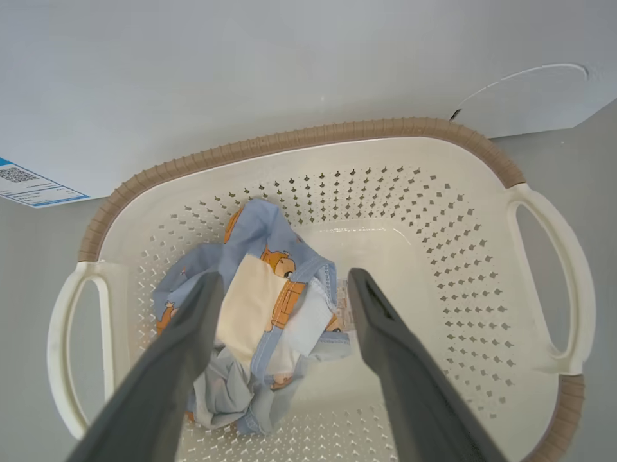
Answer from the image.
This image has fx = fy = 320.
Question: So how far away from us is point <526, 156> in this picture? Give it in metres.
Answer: Estimated at 0.354 metres.

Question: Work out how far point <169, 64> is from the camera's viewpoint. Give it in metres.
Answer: That's 0.159 metres.

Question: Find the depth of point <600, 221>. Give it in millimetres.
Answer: Depth: 336 millimetres.

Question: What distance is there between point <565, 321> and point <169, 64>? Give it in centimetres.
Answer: They're about 40.4 centimetres apart.

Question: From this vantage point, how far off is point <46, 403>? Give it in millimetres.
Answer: Close to 331 millimetres.

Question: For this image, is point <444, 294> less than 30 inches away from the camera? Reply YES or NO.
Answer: YES.

